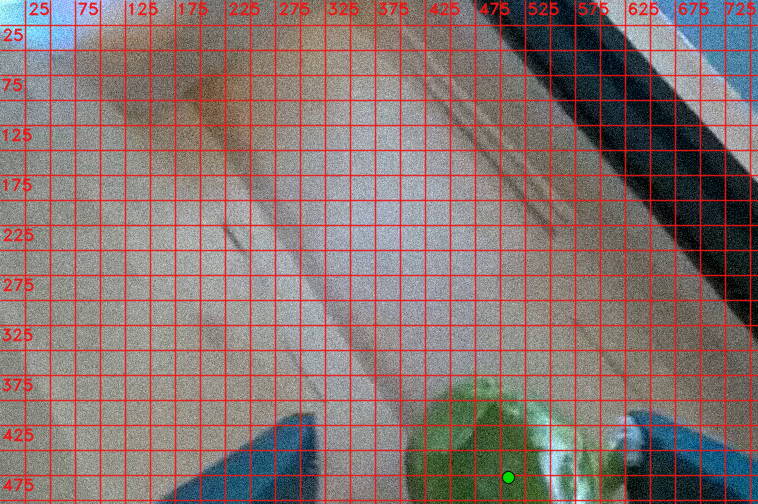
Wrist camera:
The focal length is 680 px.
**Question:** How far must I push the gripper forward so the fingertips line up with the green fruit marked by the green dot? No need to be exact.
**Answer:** 3 centimeters.

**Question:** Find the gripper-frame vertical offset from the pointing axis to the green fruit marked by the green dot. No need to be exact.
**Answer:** Down: 3 centimeters.

